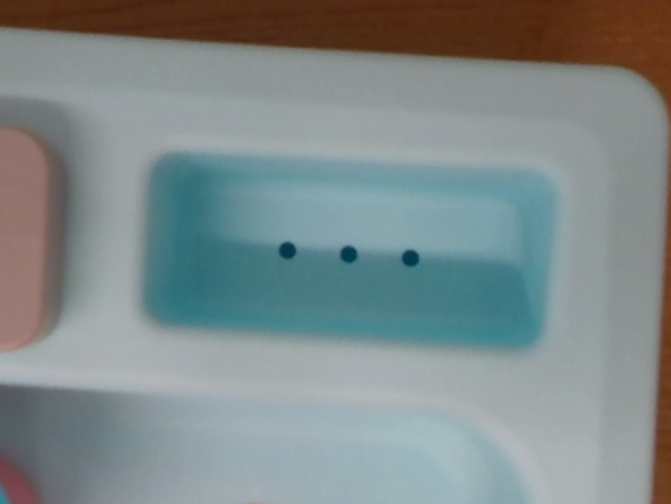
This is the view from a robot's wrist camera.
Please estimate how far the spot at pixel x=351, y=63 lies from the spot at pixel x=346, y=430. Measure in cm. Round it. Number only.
11
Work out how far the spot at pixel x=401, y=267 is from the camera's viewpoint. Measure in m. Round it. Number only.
0.33
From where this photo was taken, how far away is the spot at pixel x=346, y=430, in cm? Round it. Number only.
35
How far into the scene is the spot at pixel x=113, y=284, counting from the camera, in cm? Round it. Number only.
29
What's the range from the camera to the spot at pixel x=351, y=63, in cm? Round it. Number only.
29
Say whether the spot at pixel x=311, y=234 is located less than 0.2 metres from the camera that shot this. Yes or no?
no
